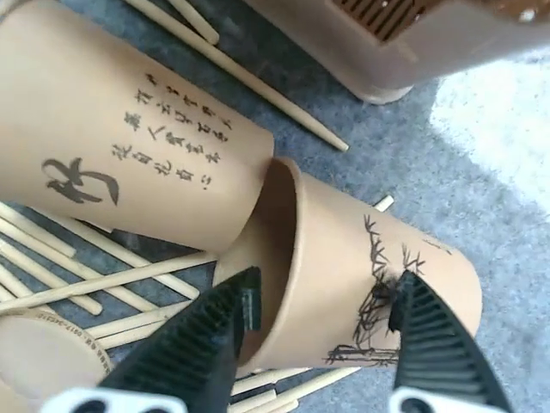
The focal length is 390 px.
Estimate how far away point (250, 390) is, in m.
0.194
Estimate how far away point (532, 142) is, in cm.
18.9
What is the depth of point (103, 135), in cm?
11.2
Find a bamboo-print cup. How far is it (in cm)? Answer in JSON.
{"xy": [112, 141], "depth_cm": 11.3}
